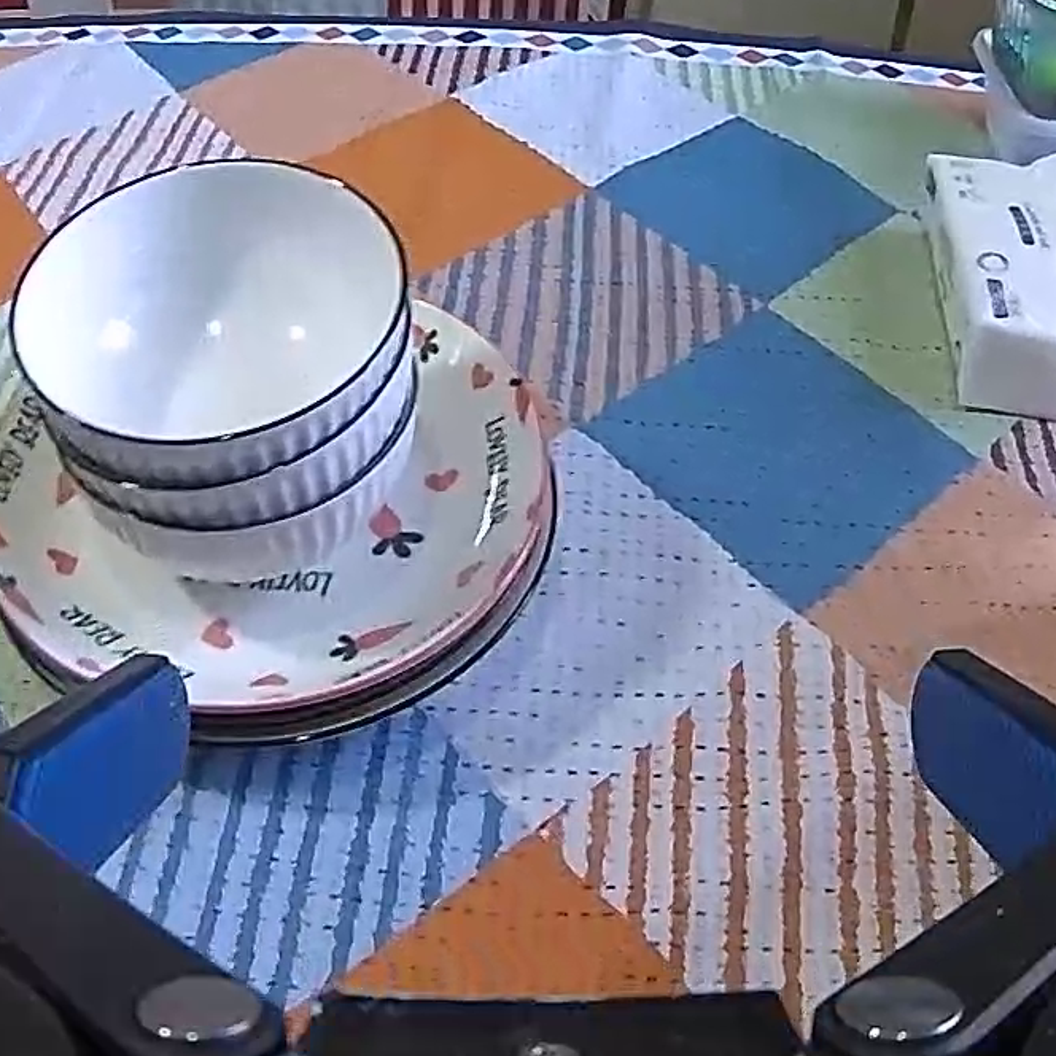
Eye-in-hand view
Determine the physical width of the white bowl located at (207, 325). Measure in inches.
about 4.5 inches

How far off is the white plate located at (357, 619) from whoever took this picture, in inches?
about 14.8 inches

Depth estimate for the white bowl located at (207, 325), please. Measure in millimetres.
about 346 millimetres

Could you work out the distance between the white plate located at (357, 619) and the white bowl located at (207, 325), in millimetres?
about 105 millimetres

